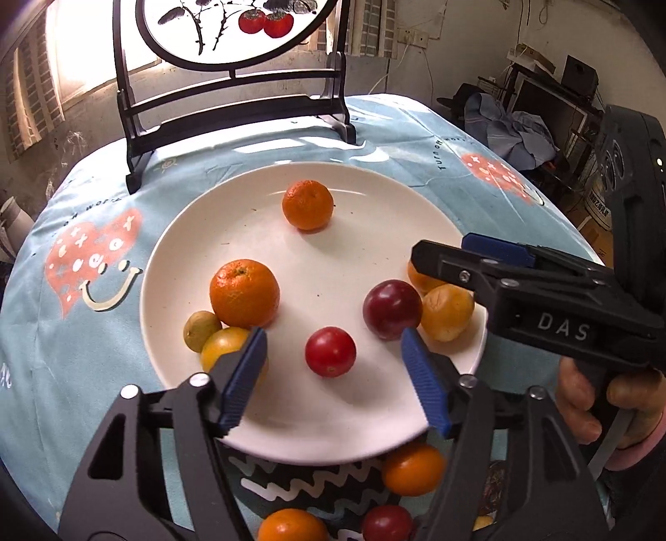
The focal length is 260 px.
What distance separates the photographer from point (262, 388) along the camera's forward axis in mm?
139

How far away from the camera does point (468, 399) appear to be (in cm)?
6.3

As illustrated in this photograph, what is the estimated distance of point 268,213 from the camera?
23.7 cm

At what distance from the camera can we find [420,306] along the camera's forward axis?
0.508 feet

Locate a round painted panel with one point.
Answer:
(234, 38)

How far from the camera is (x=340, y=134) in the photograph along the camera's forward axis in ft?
1.273

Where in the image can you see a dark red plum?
[392, 309]

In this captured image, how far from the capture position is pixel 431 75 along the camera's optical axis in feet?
3.072

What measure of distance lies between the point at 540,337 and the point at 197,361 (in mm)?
179

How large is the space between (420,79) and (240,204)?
1201 mm

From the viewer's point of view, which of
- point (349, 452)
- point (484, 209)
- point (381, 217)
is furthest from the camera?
point (484, 209)

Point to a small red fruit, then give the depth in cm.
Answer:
[330, 352], 13.4 cm

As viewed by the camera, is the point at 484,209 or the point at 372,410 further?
the point at 484,209

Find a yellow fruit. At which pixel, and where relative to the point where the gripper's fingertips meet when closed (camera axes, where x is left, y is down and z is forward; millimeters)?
(448, 312), offset (-72, -5, 15)

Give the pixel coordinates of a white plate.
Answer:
[233,232]

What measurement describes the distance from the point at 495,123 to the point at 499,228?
908 millimetres

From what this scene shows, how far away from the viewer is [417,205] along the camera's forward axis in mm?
230

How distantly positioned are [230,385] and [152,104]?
0.397m

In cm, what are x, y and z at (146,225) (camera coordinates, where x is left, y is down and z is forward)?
(19.8, -4.1, 21.8)

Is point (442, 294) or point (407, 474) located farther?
point (442, 294)

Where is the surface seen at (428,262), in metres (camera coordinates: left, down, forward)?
(-0.050, -0.001, 0.128)

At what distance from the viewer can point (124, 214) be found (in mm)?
226
